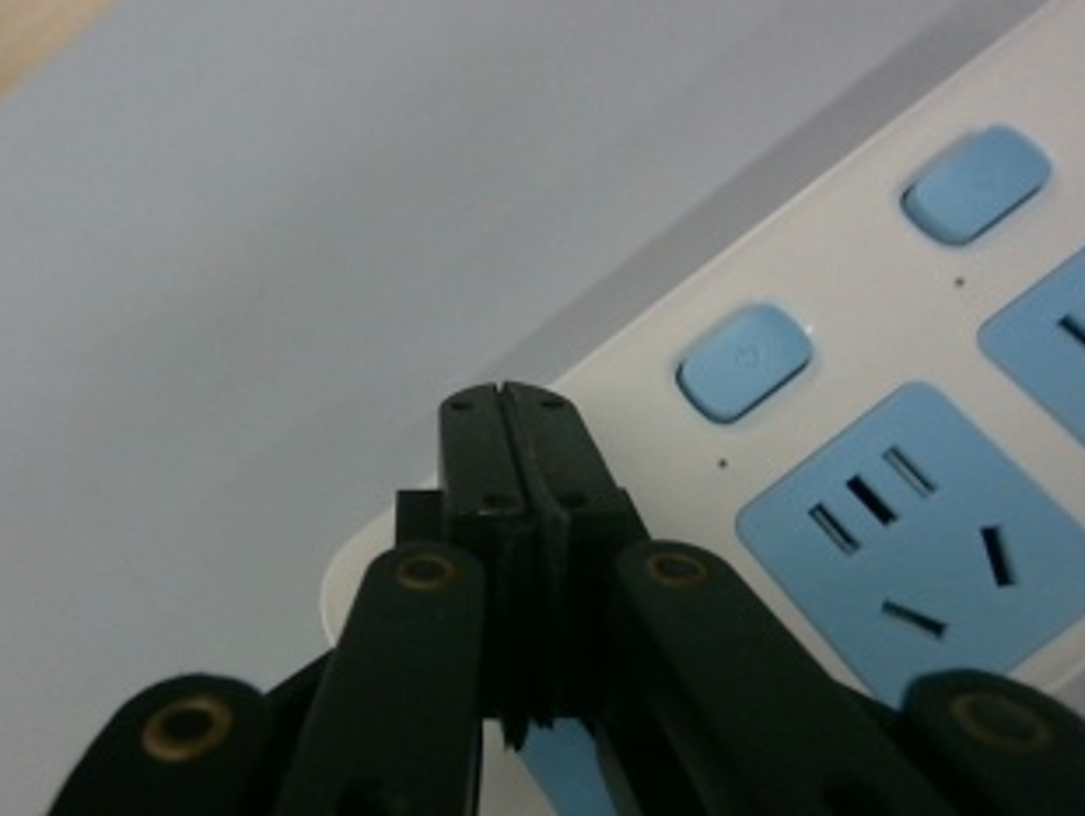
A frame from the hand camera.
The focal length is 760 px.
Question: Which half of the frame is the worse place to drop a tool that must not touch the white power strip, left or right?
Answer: Right

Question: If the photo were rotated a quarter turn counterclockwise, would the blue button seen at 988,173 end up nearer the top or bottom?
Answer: Top

